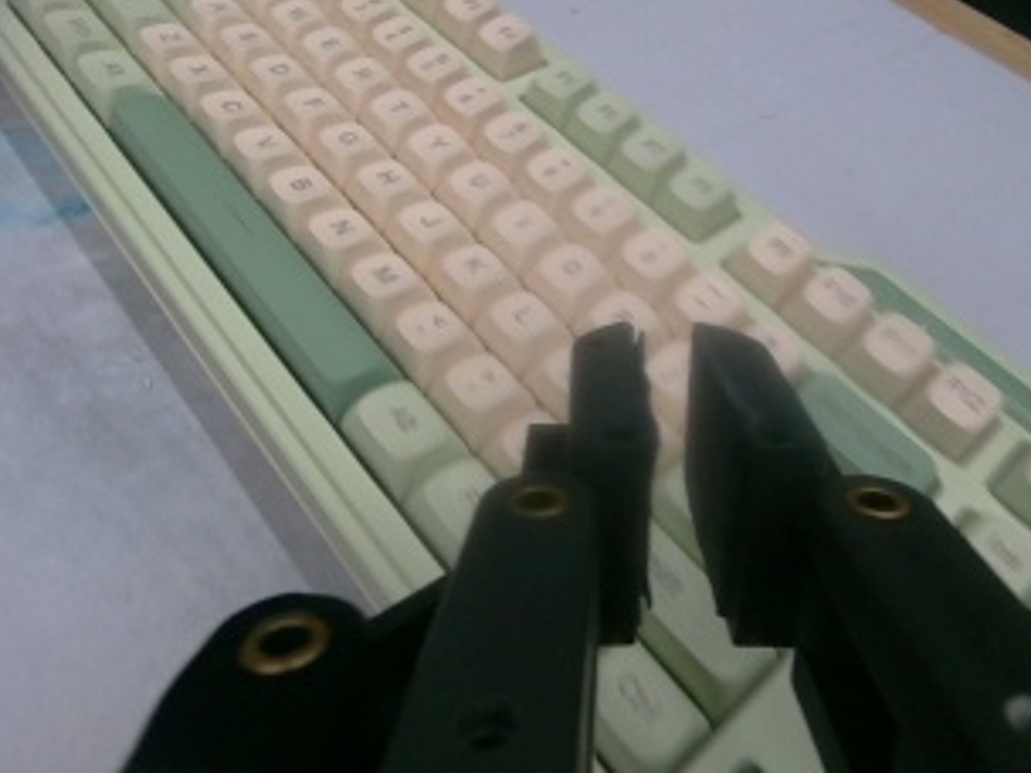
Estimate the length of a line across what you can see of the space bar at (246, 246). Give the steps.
True size ≈ 1.6 cm
Edges: (219, 270), (274, 224)
Apparent size = √((274 - 219)² + (270 - 224)²) = 72 px
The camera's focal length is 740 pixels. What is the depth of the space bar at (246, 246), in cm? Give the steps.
Distance from the camera = focal length · true size / apparent size = 740 · 1.6 / 72 = 16.4 cm
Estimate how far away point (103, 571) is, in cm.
14.9
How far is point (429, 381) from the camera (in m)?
0.159
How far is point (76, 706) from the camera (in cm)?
13.4
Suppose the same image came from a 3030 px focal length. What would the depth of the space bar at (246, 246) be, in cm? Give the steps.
Distance from the camera = focal length · true size / apparent size = 3030 · 1.6 / 72 = 67.3 cm
